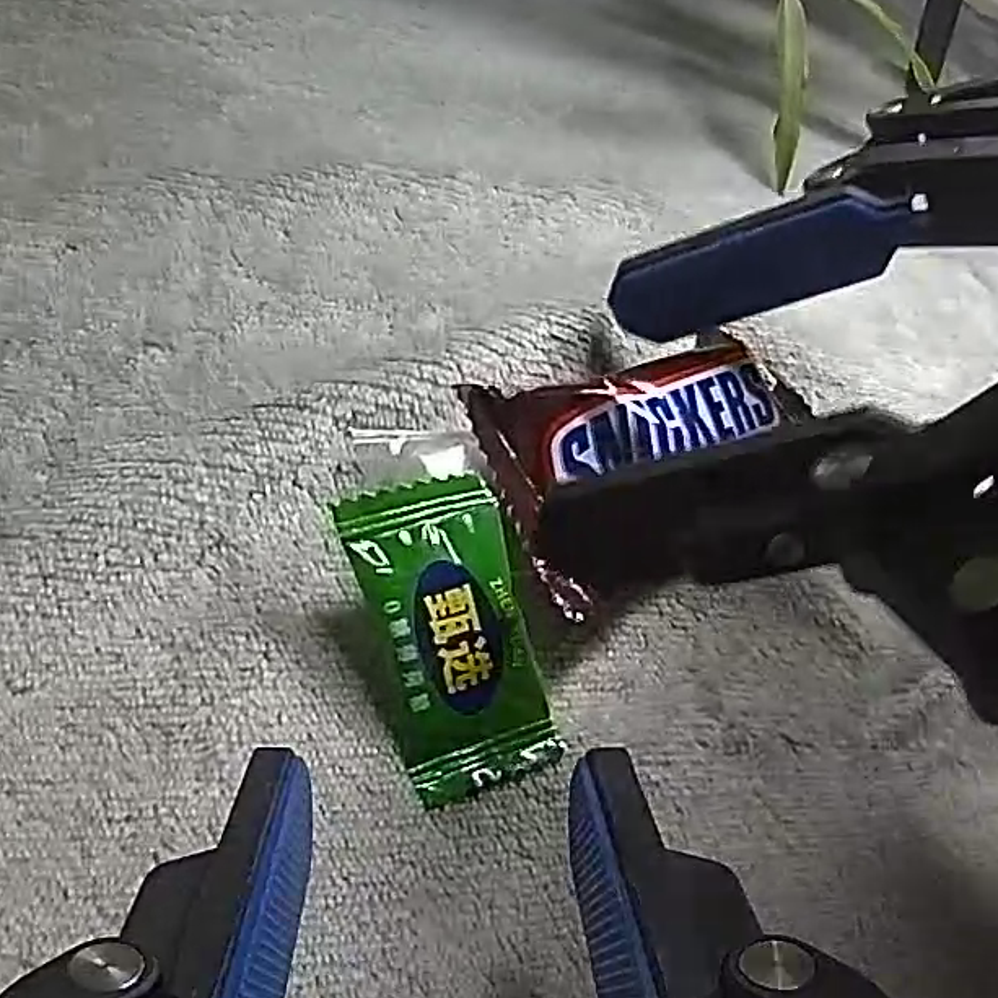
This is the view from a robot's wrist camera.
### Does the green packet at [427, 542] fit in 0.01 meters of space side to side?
no

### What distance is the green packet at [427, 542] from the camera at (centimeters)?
14.7 centimeters

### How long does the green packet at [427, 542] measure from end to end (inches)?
1.8 inches

